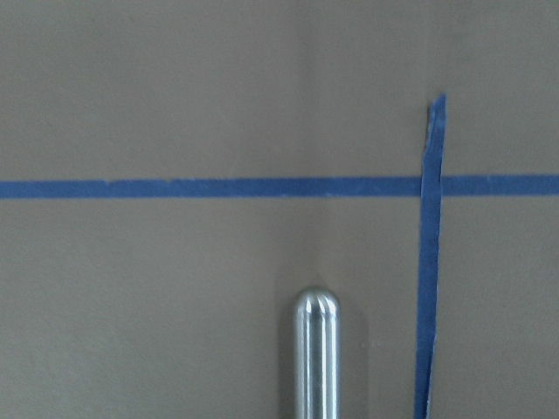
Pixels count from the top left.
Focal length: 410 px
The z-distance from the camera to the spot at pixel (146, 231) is 220 mm.
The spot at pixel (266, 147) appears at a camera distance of 204 mm.
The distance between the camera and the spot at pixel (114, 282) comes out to 228 mm.
